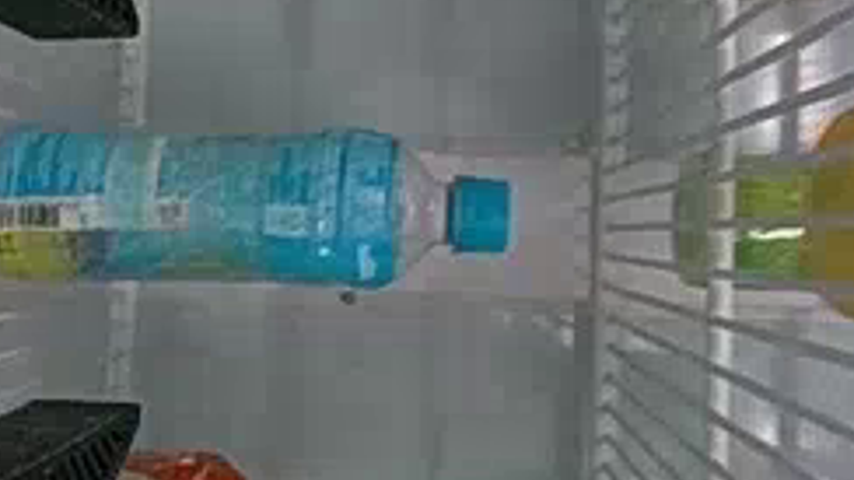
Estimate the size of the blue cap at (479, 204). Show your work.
Real size ≈ 2.7 cm
Edges: (479, 180), (479, 250)
Size in pixels = 250 - 180 = 70 px
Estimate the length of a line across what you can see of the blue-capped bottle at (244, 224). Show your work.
Real size ≈ 5.4 cm
Edges: (244, 277), (245, 137)
Size in pixels = √((245 - 244)² + (277 - 137)²) = 140 px
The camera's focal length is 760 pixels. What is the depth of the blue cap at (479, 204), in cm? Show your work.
Depth = focal length · real size / size in pixels = 760 · 2.7 / 70 = 29.3 cm
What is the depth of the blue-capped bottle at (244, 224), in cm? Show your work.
Depth = focal length · real size / size in pixels = 760 · 5.4 / 140 = 29.3 cm
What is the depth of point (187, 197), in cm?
28.2
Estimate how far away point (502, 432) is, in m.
0.459
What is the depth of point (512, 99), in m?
0.463
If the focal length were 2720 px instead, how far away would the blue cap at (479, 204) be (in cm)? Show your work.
Depth = focal length · real size / size in pixels = 2720 · 2.7 / 70 = 104.9 cm
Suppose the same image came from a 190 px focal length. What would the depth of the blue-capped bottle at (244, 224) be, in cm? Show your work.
Depth = focal length · real size / size in pixels = 190 · 5.4 / 140 = 7.3 cm
